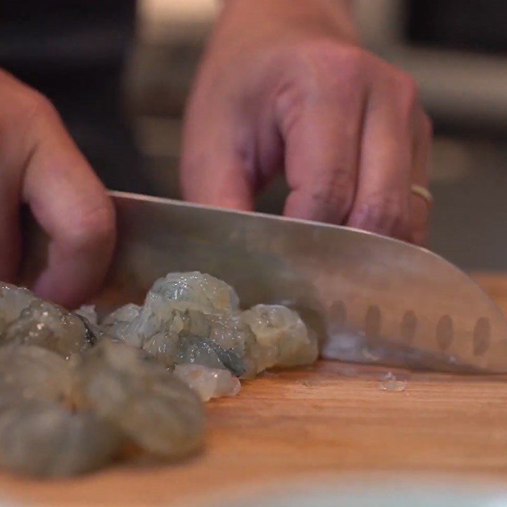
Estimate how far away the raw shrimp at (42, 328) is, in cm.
43.3
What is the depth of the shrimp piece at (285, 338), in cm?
46.9
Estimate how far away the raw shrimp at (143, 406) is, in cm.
39.5
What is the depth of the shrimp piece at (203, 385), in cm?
44.0
